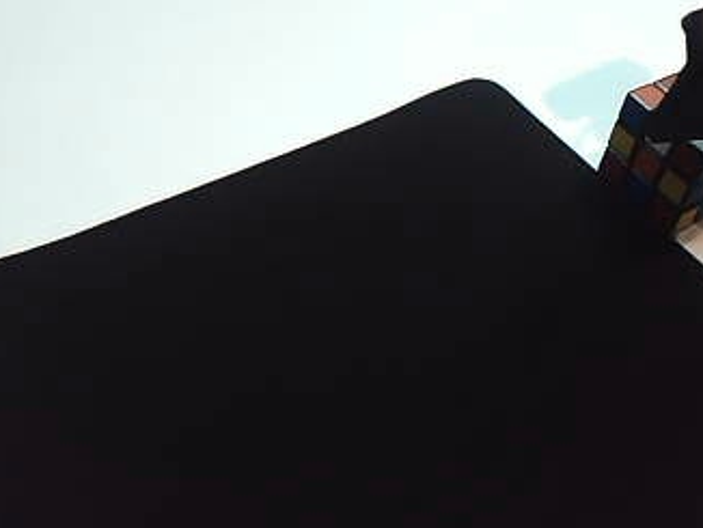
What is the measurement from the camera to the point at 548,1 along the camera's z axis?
25.21 inches

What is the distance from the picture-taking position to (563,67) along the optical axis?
23.39 inches

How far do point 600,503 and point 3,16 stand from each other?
411 millimetres

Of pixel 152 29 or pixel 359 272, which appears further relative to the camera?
pixel 152 29

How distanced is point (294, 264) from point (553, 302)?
126 mm

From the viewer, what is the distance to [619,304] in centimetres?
47.2

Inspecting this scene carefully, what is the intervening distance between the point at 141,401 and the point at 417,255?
0.486 feet

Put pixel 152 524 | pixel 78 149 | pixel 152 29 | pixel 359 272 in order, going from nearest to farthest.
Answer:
pixel 152 524 < pixel 359 272 < pixel 78 149 < pixel 152 29

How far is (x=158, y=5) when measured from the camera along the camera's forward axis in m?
0.58

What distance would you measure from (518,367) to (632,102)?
15.6 cm

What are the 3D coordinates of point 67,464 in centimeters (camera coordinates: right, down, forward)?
(-10.8, 7.7, 38.9)

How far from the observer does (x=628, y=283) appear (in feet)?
1.58

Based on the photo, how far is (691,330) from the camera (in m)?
0.47

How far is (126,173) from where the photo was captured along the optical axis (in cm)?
49.3

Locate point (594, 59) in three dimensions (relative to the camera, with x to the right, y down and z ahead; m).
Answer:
(0.153, -0.129, 0.603)

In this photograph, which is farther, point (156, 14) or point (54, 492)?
point (156, 14)

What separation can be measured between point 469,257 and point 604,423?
0.346 ft

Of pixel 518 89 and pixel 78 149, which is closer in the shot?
pixel 78 149

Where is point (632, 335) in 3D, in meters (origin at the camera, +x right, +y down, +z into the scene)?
(0.134, 0.034, 0.461)

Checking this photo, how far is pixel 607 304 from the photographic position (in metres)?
0.47

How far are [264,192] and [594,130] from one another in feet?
0.66

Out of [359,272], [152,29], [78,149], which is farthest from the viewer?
[152,29]

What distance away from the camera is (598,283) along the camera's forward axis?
0.48 m
